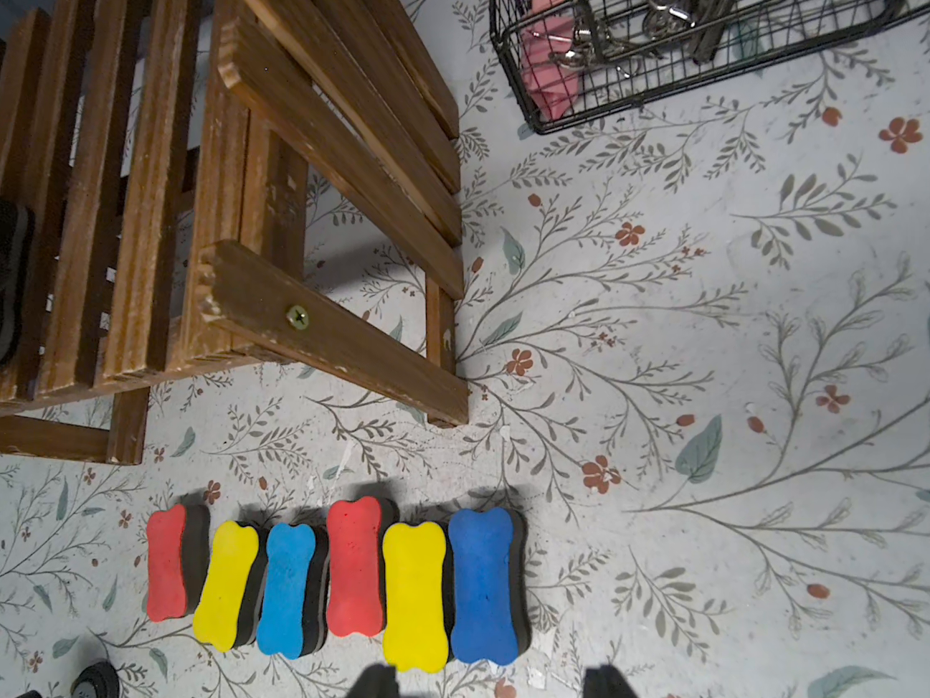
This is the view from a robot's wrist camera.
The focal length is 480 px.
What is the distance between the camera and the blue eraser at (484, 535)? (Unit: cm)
approximately 24.8 cm
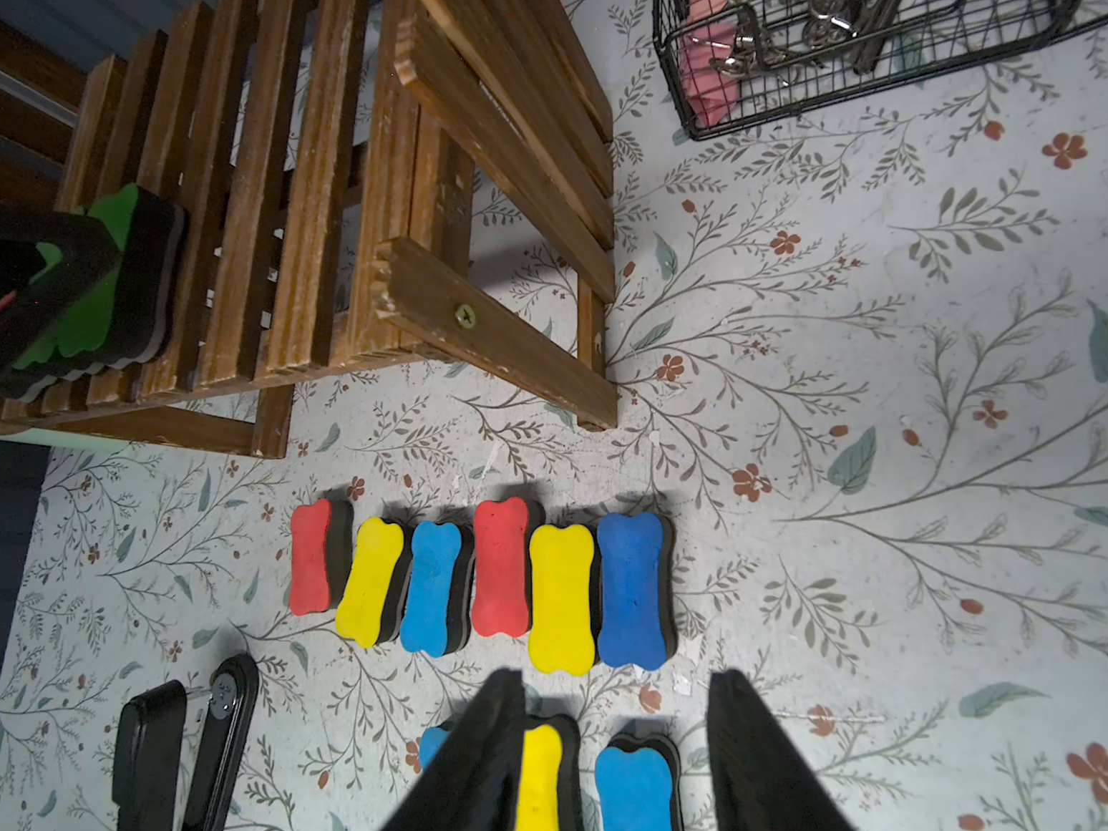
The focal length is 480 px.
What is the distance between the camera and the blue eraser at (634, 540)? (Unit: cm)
approximately 24.7 cm
